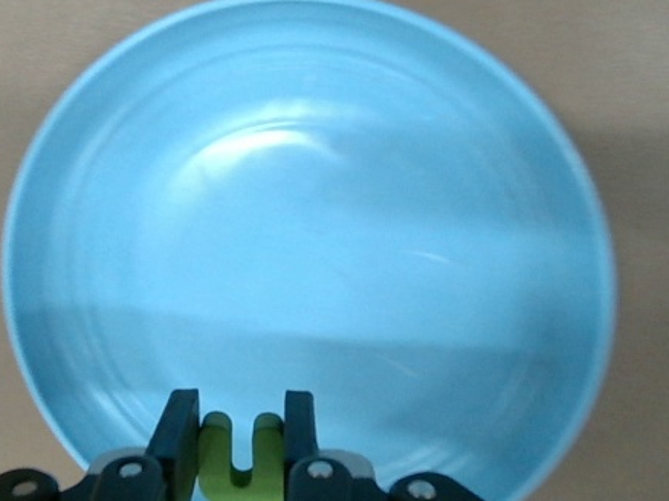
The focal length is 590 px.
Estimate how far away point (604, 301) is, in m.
0.175
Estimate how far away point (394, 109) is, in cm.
19.4
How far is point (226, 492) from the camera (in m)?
0.148
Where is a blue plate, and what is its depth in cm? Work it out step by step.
Location: (297, 190)
Endpoints: (10, 208), (613, 271)
Span in pixels = √((613 - 10)² + (271 - 208)²) = 606 px
Physical span ≈ 19.1 cm
Distance = focal length × physical span / span in pixels = 590 × 19.1 / 606 = 18.6 cm
